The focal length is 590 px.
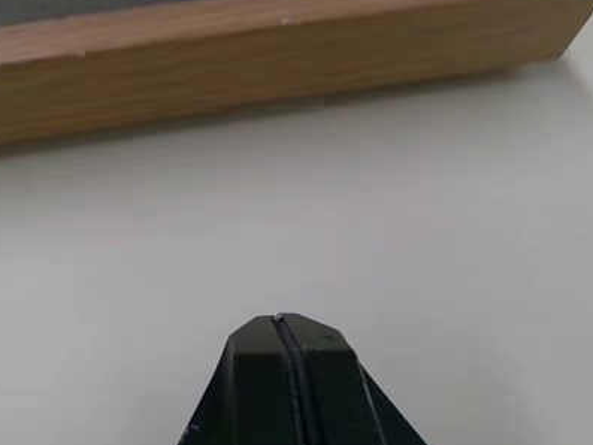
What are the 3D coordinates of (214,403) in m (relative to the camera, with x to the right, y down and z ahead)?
(-0.011, 0.023, 0.074)

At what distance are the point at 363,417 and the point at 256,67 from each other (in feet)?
0.294

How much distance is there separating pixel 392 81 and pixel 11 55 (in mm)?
87

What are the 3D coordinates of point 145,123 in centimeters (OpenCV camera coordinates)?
(-3.6, -2.4, 13.9)

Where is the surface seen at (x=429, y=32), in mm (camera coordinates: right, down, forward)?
(29, -42, 140)

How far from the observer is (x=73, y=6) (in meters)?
0.125

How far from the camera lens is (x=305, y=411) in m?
0.067

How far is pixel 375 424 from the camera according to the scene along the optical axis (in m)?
0.065

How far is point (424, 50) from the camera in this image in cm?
14.4

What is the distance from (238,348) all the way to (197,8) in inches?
3.18

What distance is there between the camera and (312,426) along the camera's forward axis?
0.213 ft

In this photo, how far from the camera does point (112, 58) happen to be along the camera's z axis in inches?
4.73

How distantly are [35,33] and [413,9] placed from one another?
0.080m

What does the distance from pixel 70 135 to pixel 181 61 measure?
33mm

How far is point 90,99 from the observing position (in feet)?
0.416

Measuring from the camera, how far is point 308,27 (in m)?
0.129

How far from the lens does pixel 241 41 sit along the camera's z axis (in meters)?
0.126
